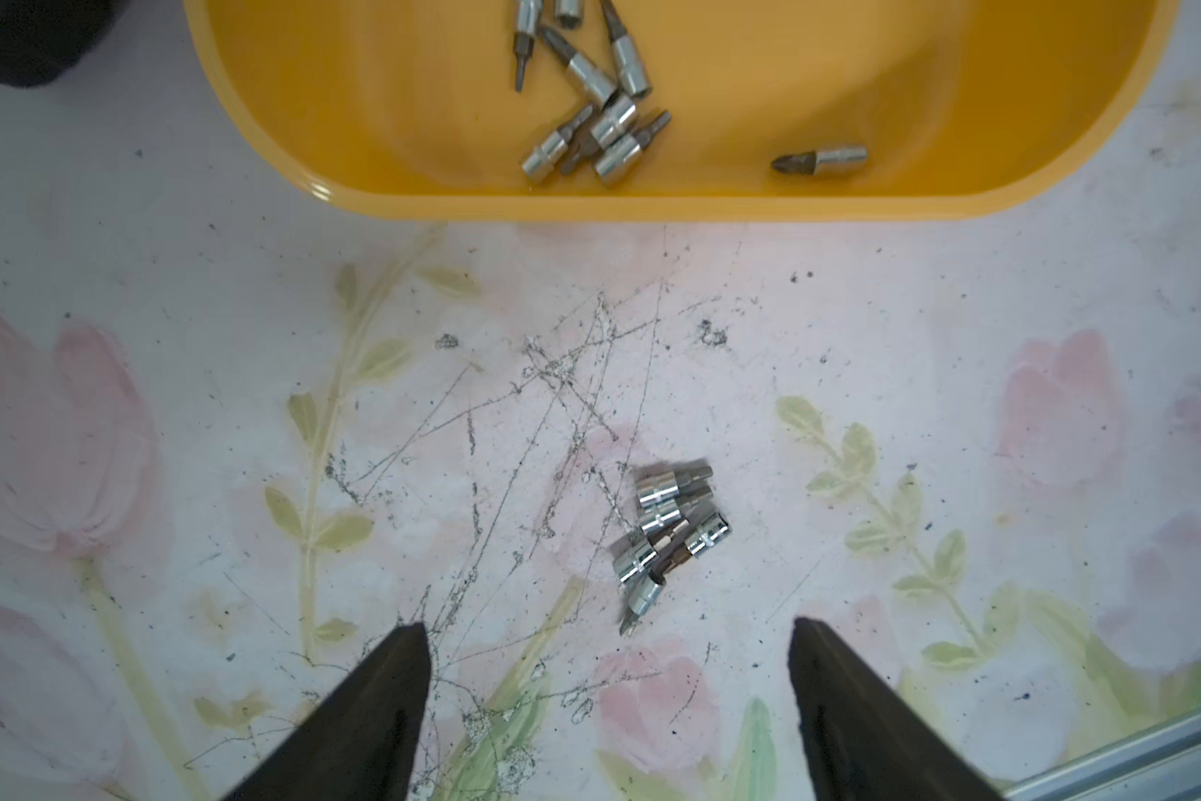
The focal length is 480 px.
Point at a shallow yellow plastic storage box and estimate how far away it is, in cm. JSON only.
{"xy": [984, 70], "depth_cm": 16.4}
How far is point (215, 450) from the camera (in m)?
0.211
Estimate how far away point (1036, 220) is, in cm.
18.8
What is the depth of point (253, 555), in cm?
22.1
